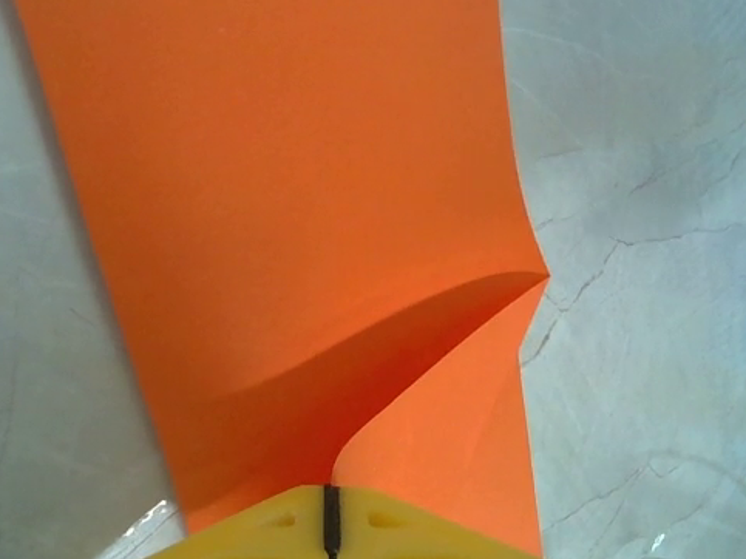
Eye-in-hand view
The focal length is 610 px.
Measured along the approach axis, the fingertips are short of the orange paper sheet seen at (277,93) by 42 millimeters.
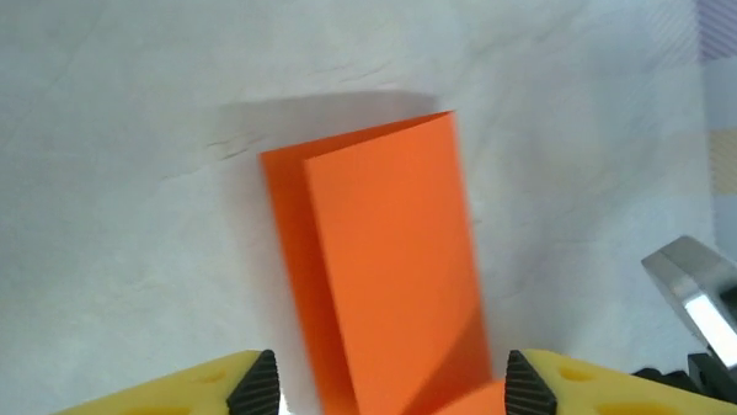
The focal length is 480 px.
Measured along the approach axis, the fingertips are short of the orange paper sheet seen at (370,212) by 70 millimeters.
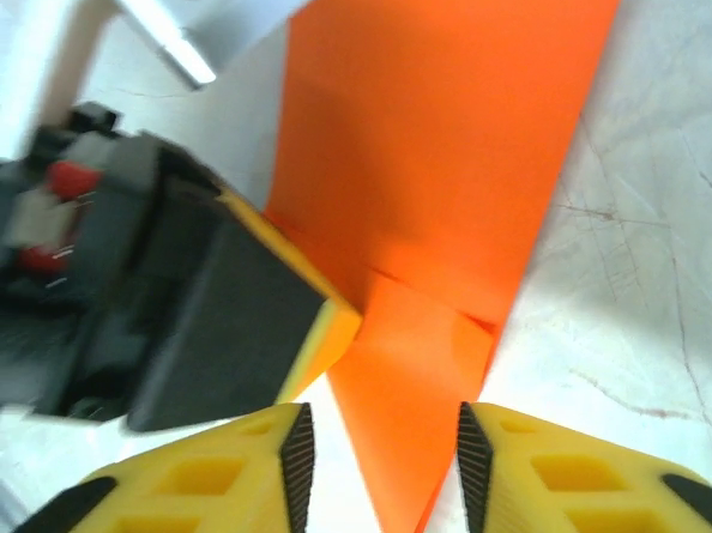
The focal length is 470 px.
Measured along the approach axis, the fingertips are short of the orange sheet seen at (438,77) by 82 millimeters.
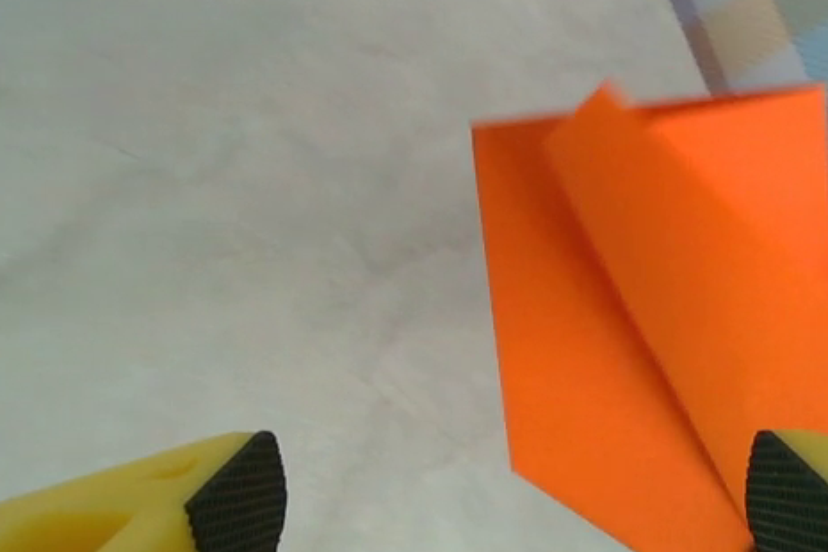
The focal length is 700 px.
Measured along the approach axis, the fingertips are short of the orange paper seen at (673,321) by 71 millimeters.
